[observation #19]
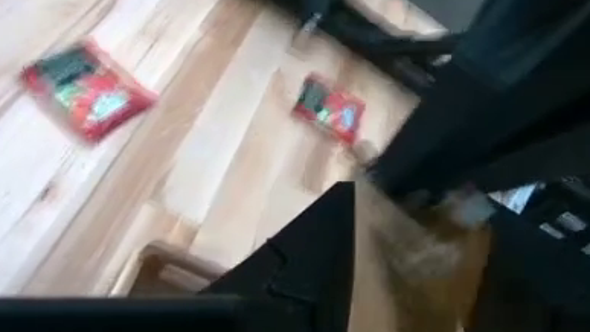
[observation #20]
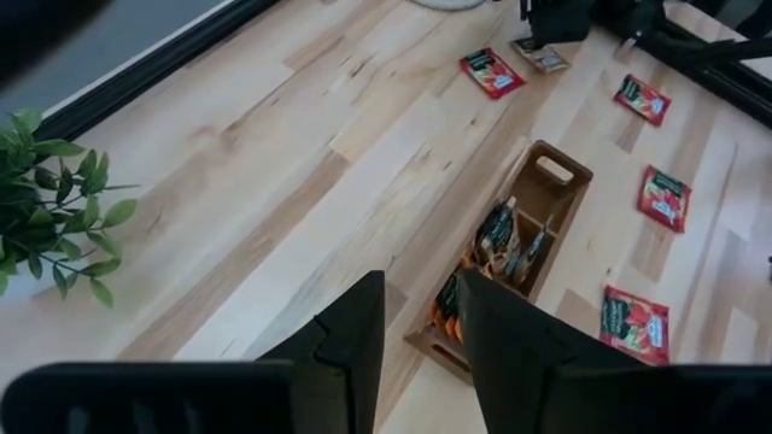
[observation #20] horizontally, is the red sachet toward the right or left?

Right.

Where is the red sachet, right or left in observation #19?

Left.

